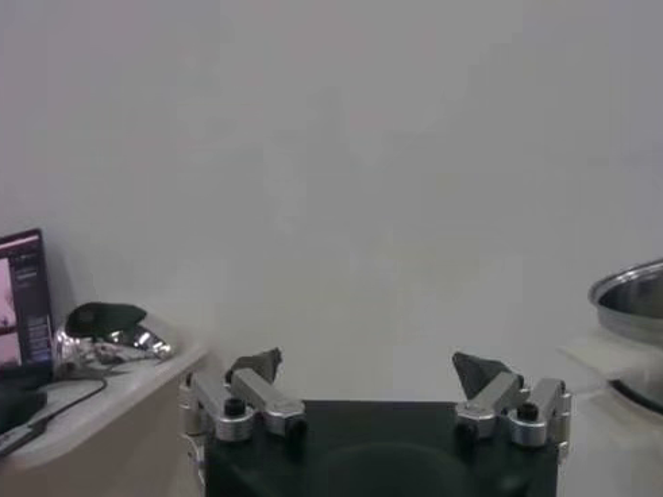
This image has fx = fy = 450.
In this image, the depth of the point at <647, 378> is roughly 30.9cm.
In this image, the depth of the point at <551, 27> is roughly 65.8cm.
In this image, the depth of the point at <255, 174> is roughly 74.3cm.
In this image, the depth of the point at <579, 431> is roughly 58.9cm.
